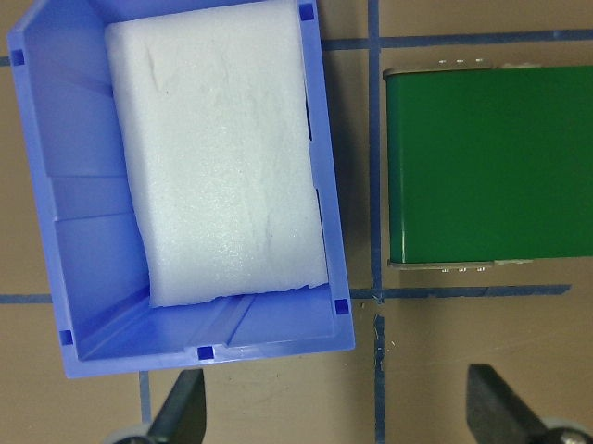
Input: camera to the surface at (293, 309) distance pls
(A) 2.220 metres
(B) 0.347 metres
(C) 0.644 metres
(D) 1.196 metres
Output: B
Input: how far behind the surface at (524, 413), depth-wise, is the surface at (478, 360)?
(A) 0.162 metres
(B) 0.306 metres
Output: B
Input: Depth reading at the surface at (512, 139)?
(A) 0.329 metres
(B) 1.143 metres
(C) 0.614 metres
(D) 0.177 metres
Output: A
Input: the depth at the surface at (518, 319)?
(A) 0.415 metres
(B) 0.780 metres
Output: A
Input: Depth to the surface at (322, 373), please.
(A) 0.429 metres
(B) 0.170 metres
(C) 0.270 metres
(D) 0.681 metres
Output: A
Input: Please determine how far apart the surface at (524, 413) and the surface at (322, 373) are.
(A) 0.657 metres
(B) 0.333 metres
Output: B
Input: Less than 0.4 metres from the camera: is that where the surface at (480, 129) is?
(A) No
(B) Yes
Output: B
